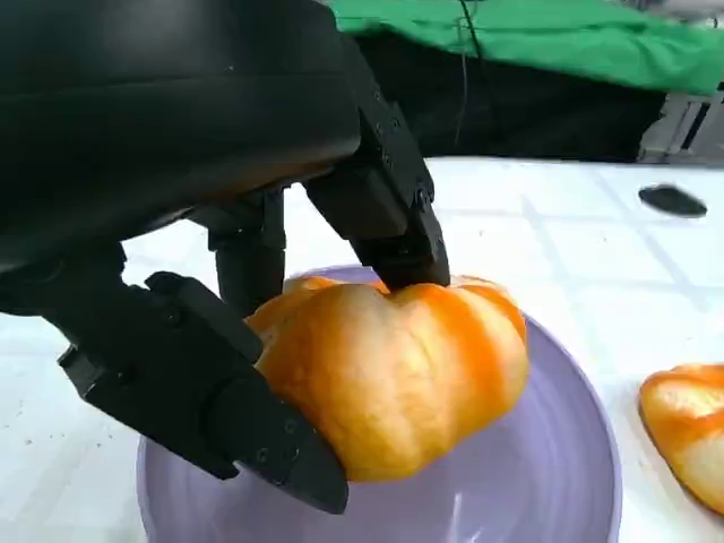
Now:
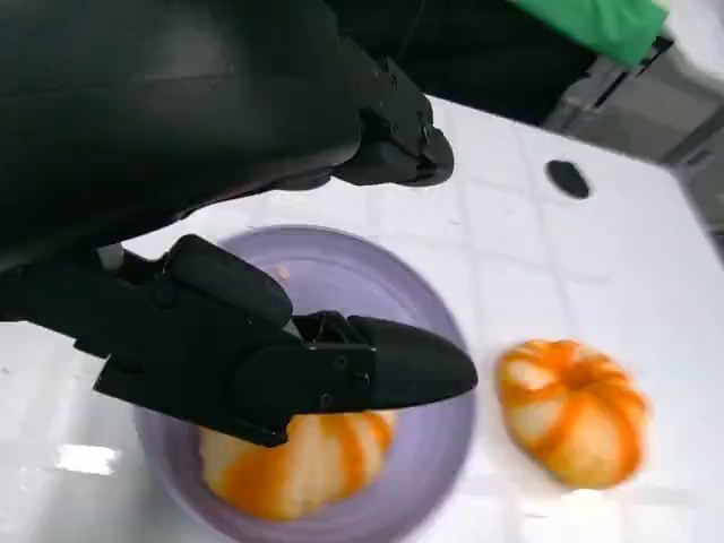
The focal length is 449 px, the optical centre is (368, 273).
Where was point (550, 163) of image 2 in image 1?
[642, 191]
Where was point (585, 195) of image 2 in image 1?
[699, 212]
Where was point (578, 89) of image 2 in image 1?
[656, 134]
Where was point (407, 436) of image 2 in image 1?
[518, 501]
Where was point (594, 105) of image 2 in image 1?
[682, 147]
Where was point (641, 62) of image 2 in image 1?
[720, 87]
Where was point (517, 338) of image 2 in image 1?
[656, 369]
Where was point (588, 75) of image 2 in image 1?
[662, 115]
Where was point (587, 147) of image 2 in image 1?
[685, 171]
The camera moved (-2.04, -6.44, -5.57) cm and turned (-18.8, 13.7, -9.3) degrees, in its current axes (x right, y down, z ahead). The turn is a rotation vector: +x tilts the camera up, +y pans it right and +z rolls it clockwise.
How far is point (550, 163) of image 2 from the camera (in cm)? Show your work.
In image 1: (642, 191)
Lens distortion: small
With the camera's turn undone = (642, 191) rotated by (18.8, -13.7, 9.3) degrees = (551, 82)
Shift in y = 82 - 163 = -81 px
Pixels from centre = 82 - 273 = -191 px
Depth = (focal length × move down - pixels from centre × move ahead) / shift = (449 × (-6.44) - (-191) × (-5.57)) / (-81) = (-2891.56 - 1063.87) / (-81) = -3955.43 / (-81) = 48.8 cm
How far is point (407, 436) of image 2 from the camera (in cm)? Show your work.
In image 1: (518, 501)
Lens distortion: small
With the camera's turn undone = (518, 501) rotated by (18.8, -13.7, 9.3) degrees = (374, 342)
Shift in y = 342 - 436 = -94 px
Pixels from centre = 342 - 273 = 69 px
Depth = (focal length × move down - pixels from centre × move ahead) / shift = (449 × (-6.44) - 69 × (-5.57)) / (-94) = (-2891.56 - (-384.33)) / (-94) = -2507.23 / (-94) = 26.7 cm
